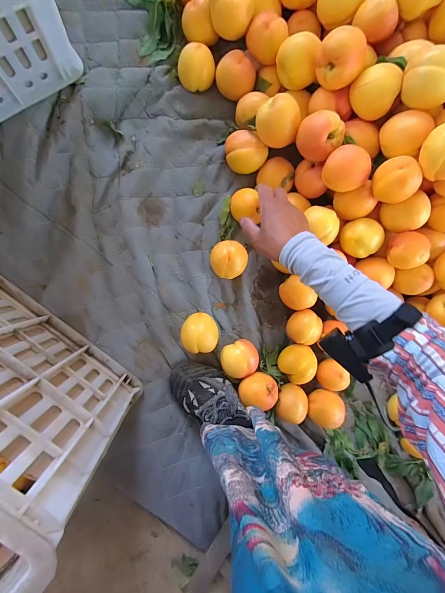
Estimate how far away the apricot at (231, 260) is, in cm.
49.3
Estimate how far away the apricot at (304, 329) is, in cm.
51.8
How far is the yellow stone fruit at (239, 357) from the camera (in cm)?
50.4
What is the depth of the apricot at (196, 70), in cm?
47.0
